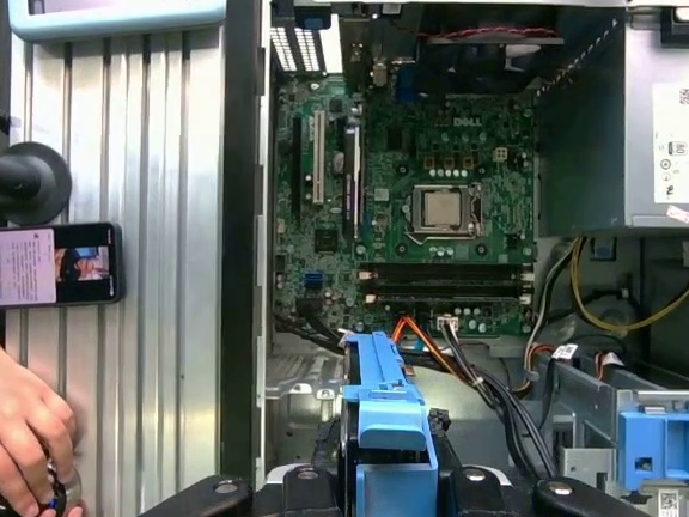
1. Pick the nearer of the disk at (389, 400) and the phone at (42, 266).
The disk
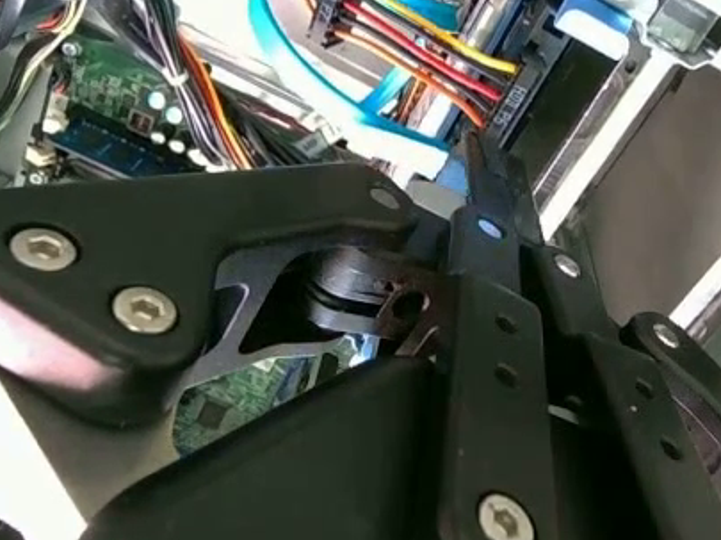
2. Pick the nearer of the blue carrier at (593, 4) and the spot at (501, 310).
The spot at (501, 310)
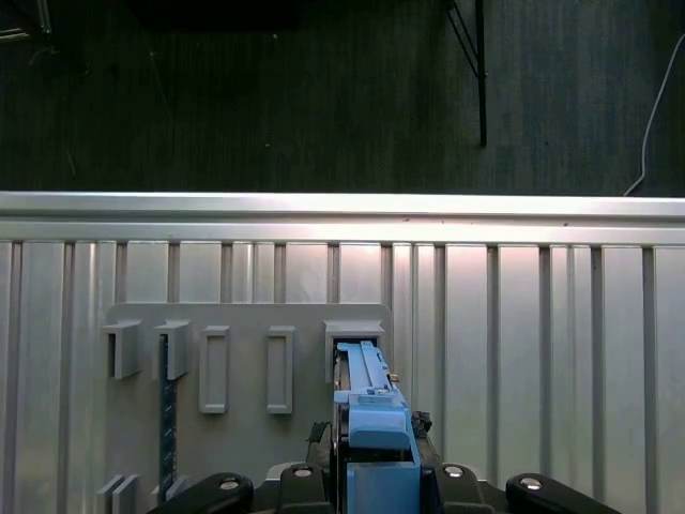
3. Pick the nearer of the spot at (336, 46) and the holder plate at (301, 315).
The holder plate at (301, 315)
